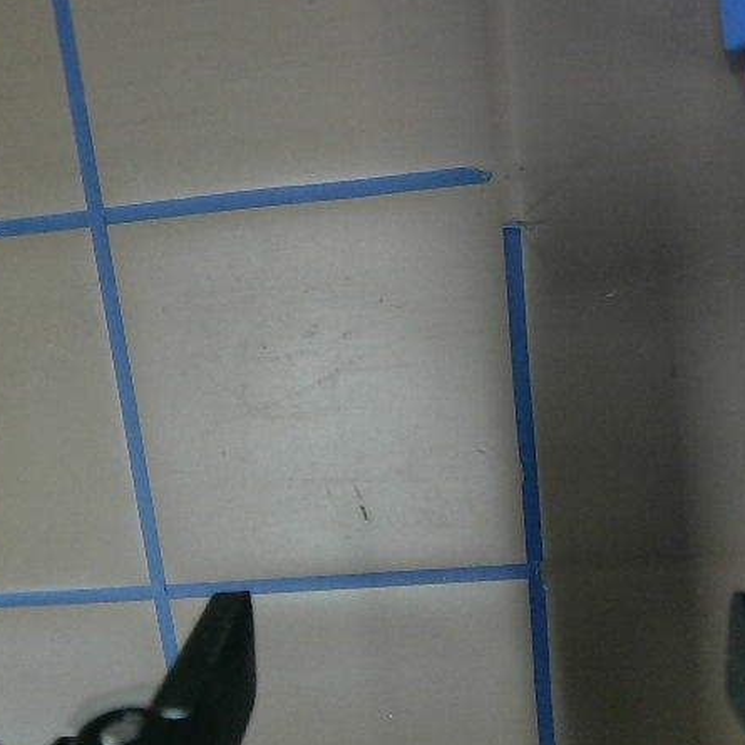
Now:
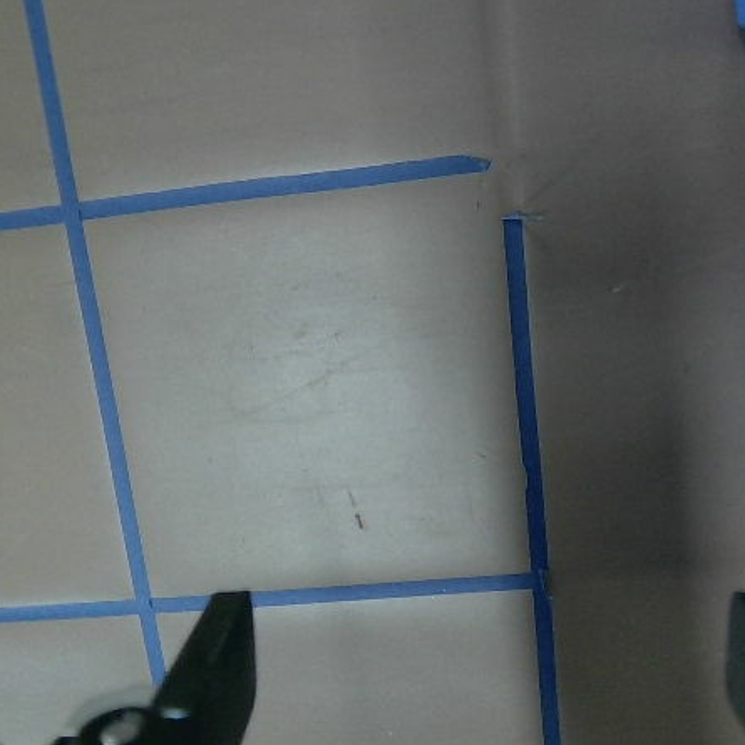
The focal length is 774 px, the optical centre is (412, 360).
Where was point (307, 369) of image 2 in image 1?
[316, 367]
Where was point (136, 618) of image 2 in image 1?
[151, 603]
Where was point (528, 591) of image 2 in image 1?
[523, 582]
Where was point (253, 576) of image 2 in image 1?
[262, 565]
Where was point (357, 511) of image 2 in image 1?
[362, 503]
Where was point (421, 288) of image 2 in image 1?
[425, 292]
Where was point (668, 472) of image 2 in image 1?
[658, 469]
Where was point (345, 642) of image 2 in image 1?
[349, 628]
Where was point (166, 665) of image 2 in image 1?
[176, 653]
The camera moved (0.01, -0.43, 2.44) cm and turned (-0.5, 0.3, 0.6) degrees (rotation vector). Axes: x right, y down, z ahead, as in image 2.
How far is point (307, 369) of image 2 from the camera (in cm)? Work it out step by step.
Same point in image 1: (316, 367)
Lens distortion: small
With the camera's turn undone = (316, 367) rotated by (0.5, -0.3, -0.6) degrees = (312, 361)
Shift in y = 361 - 369 = -8 px, too small to triangulate
Depth ~ 43.5 cm
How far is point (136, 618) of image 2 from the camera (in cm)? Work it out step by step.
Same point in image 1: (151, 603)
Lens distortion: small
With the camera's turn undone = (151, 603) rotated by (0.5, -0.3, -0.6) degrees = (150, 599)
Shift in y = 599 - 618 = -19 px
Pixels from centre = 599 - 360 = 239 px
Depth = (focal length * move down - pixels from centre * move ahead) / shift = (774 * (-0.43) - 239 * 2.44) / (-19) = (-332.82 - 583.16) / (-19) = -915.98 / (-19) = 48.2 cm
